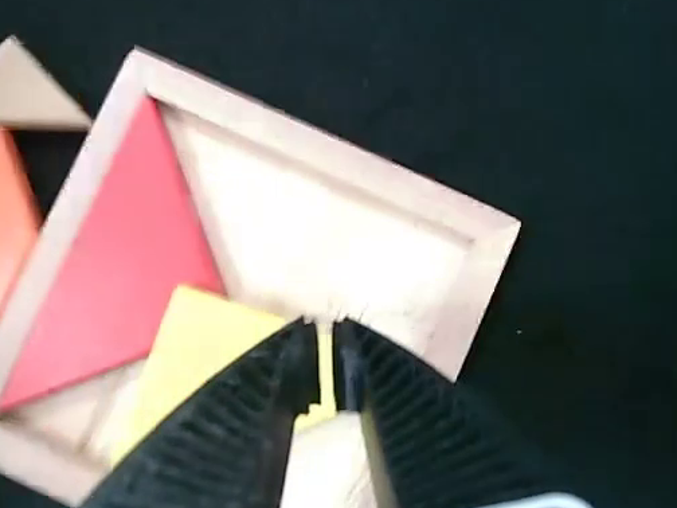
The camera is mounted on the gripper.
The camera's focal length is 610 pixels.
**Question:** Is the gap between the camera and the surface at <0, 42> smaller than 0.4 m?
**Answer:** yes

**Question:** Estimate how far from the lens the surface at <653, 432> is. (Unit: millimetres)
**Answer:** 173 mm

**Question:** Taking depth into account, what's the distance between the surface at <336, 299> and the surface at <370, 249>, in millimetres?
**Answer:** 18 mm

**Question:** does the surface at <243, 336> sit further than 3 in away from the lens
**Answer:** yes

